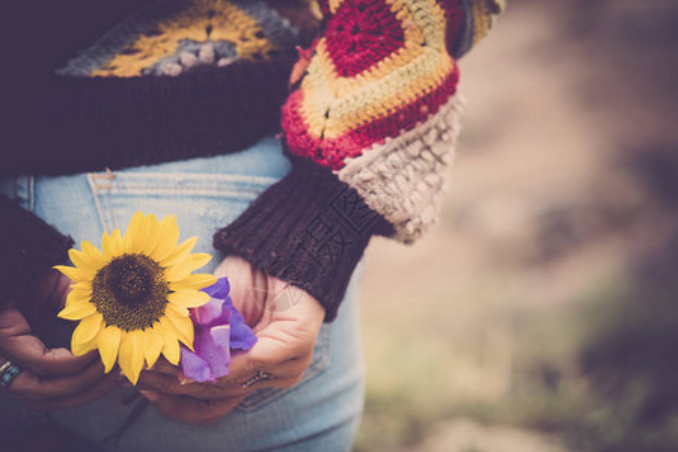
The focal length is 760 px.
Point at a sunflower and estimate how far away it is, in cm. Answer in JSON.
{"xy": [136, 294], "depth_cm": 45.1}
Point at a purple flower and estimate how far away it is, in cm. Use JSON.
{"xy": [216, 335], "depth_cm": 45.5}
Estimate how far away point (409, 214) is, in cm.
52.2
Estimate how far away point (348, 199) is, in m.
0.513
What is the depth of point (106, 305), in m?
0.451
